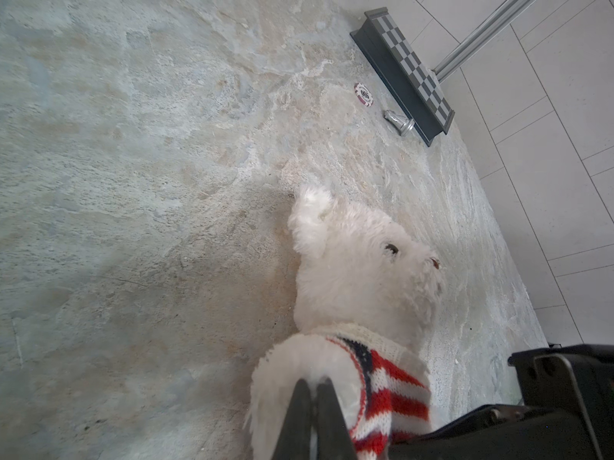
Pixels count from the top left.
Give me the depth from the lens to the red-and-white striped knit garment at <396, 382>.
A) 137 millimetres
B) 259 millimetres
A)

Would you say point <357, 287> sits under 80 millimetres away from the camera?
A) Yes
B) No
B)

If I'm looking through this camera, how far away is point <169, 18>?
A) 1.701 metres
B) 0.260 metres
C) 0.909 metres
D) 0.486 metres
B)

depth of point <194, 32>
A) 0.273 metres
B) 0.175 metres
A)

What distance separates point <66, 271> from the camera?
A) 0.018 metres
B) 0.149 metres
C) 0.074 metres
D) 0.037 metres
B)

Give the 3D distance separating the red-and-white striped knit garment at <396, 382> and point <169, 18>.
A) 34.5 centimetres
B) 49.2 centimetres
A)

